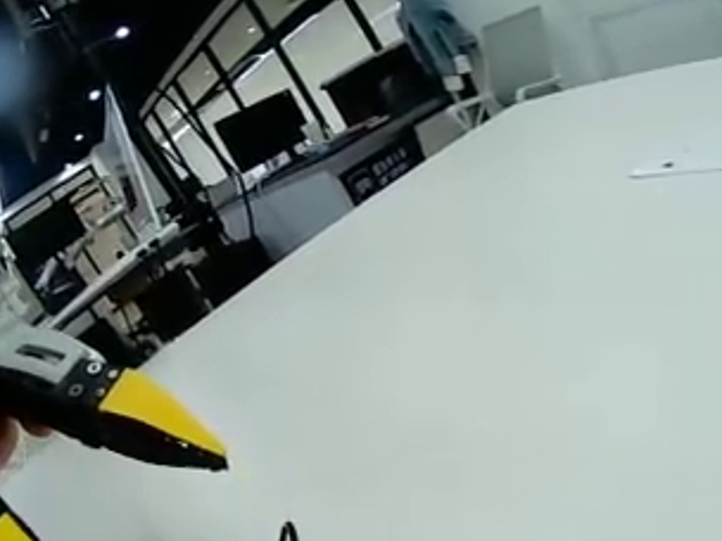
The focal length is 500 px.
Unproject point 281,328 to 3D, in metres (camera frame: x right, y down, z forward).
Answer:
(-0.071, 0.052, 0.445)

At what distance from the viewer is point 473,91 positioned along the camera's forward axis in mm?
2403

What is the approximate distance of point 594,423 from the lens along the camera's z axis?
0.178 meters

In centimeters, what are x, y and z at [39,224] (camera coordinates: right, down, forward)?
(-228.0, -41.5, 308.9)

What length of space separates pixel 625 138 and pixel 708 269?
1.048 feet

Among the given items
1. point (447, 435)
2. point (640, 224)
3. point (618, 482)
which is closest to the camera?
point (618, 482)

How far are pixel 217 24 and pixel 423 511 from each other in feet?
16.544

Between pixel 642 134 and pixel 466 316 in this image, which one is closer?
pixel 466 316

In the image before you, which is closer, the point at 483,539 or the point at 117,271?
the point at 483,539

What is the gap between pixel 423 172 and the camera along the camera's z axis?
2.577ft

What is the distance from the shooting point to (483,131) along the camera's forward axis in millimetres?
900

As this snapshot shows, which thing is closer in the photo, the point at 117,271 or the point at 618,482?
the point at 618,482

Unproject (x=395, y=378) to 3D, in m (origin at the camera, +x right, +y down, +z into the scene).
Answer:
(0.020, 0.060, 0.279)

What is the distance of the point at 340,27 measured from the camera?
3.723 meters

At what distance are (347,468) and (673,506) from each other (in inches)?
5.81

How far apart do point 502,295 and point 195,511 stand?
22.4 centimetres

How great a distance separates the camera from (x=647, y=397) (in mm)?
174

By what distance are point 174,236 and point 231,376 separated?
378mm

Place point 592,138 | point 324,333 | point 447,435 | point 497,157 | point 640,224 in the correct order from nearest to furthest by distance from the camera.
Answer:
1. point 447,435
2. point 640,224
3. point 324,333
4. point 592,138
5. point 497,157

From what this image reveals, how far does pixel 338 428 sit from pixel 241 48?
4.960 meters

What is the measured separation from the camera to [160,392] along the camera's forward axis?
0.160 metres

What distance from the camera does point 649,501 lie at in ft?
0.435

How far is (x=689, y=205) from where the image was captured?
0.295 metres
